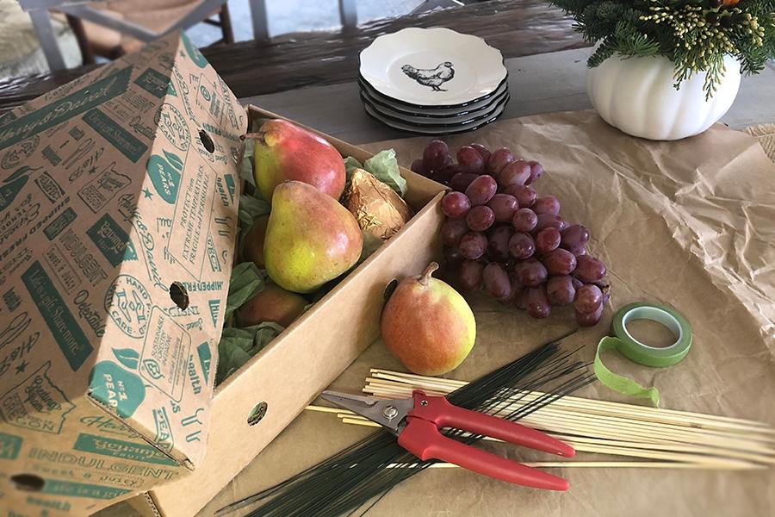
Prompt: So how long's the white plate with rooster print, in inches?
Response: 6.0 in

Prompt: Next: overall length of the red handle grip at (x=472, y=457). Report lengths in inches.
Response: 4.9 in

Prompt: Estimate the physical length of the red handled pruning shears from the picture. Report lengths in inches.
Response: 7.4 in

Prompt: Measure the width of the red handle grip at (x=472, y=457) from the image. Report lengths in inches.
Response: 0.6 in

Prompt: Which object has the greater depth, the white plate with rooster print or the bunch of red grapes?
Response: the white plate with rooster print

